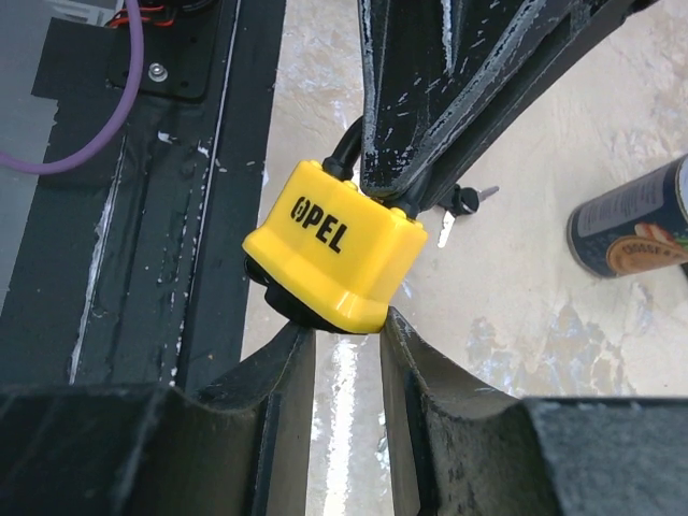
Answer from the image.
Is the gap between the camera and pixel (306, 237) smaller than 5.1 cm? Reply YES or NO.
=> NO
Distance from pixel (12, 161) to pixel (290, 89) (cm)?
=> 20.5
closest to cam between pixel (579, 100) and pixel (290, 89)?
=> pixel (290, 89)
From where the camera stands, is pixel (72, 128) or pixel (655, 427) closer?
=> pixel (655, 427)
does pixel (12, 161) exceed 40 cm in distance from the camera
Reply YES or NO.
=> NO
Let me check the distance from pixel (29, 88) to pixel (579, 100). Give it in cm.
=> 46.9
